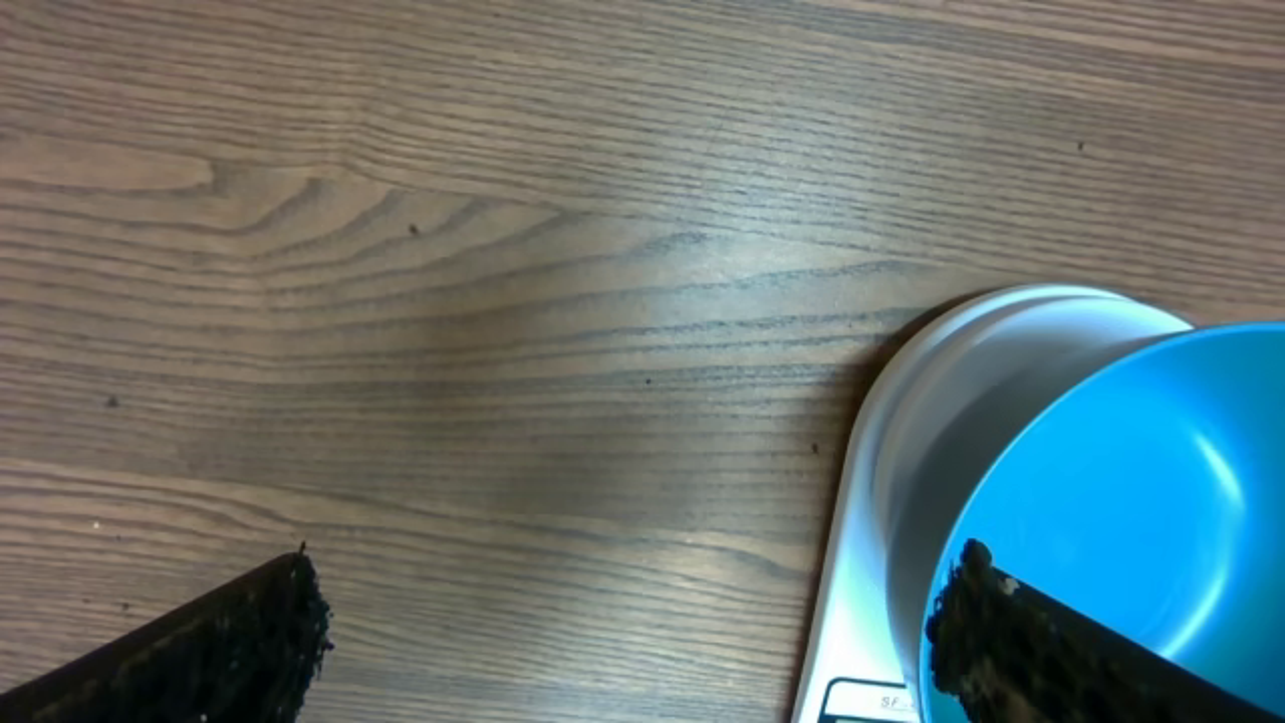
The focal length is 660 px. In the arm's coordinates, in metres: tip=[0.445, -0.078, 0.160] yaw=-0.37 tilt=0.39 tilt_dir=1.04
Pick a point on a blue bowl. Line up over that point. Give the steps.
Blue bowl: pixel (1127, 505)
Where the gripper would land: (615, 417)
Offset right in the image ≈ 0.180 m
Offset up in the image ≈ -0.025 m
Image right, in the arm's axes = (cos(yaw), sin(yaw)) = (cos(-0.37), sin(-0.37)) = (0.932, -0.362)
Image up, in the arm's axes = (-sin(yaw), cos(yaw)) = (0.362, 0.932)
Move = offset right × image right + offset up × image up = 0.180 × (0.932, -0.362) + (-0.025) × (0.362, 0.932) = (0.159, -0.088) m
Target = tip + move = (0.445, -0.078) + (0.159, -0.088) = (0.604, -0.166) m
Distance to move = √(0.159² + (-0.088)²) = 0.182 m
Lined up already (within 0.02 m)? 0.182 ≥ 0.02, so no
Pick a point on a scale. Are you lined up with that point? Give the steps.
Scale: pixel (1029, 338)
Where the gripper would land: (615, 417)
Offset right in the image ≈ 0.133 m
Offset up in the image ≈ 0.034 m
Image right, in the arm's axes = (cos(yaw), sin(yaw)) = (cos(-0.37), sin(-0.37)) = (0.932, -0.362)
Image up, in the arm's axes = (-sin(yaw), cos(yaw)) = (0.362, 0.932)
Move = offset right × image right + offset up × image up = 0.133 × (0.932, -0.362) + 0.034 × (0.362, 0.932) = (0.136, -0.016) m
Target = tip + move = (0.445, -0.078) + (0.136, -0.016) = (0.581, -0.094) m
Distance to move = √(0.136² + (-0.016)²) = 0.137 m
Lined up (within 0.02 m)? 0.137 ≥ 0.02, so no
